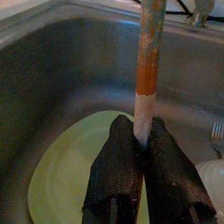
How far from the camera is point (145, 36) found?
6.6 cm

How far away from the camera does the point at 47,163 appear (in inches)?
11.16

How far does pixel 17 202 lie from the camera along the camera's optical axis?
260 mm

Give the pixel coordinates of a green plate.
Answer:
(69,187)

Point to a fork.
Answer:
(217, 136)

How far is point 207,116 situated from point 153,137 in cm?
37.2

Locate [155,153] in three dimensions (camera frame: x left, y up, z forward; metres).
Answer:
(-0.016, -0.016, 0.069)

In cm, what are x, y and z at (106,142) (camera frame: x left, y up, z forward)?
(0.2, -1.2, 7.5)

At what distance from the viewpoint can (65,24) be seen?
29.8 centimetres

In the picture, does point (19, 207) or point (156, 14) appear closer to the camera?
point (156, 14)

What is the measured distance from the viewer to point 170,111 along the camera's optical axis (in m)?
0.402

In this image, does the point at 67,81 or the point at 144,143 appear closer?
the point at 144,143

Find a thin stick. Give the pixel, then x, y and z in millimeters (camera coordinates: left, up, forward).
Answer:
(149, 60), at (-14, 19, 69)

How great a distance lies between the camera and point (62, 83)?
335 mm

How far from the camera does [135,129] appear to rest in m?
0.078

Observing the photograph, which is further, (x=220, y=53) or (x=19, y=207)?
(x=220, y=53)

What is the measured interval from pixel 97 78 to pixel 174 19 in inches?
7.50

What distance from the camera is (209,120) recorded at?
0.393 m

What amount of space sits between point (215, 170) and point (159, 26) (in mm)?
289

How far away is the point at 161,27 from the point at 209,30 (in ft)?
1.124
